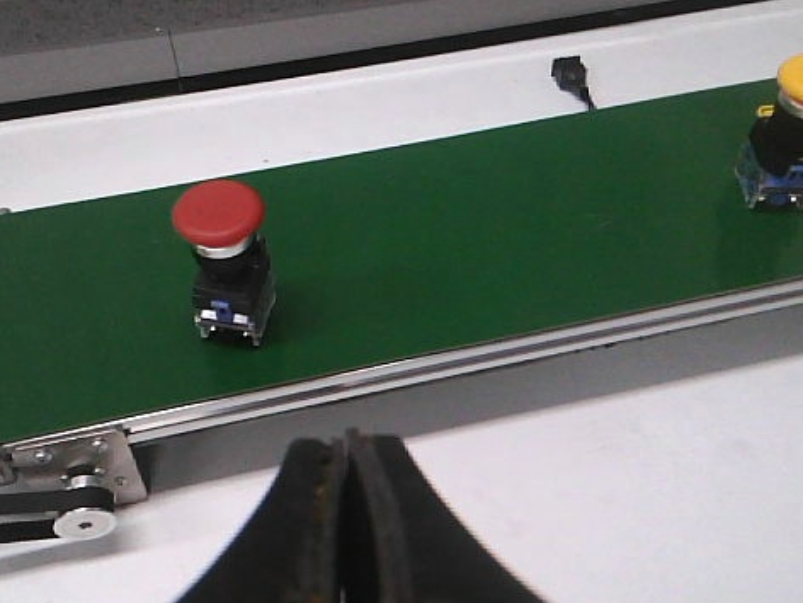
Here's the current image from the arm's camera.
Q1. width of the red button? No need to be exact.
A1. Best guess: 4 centimetres.

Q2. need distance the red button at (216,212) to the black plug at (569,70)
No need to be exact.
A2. Approximately 38 centimetres.

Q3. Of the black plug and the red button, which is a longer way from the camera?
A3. The black plug is the more distant one.

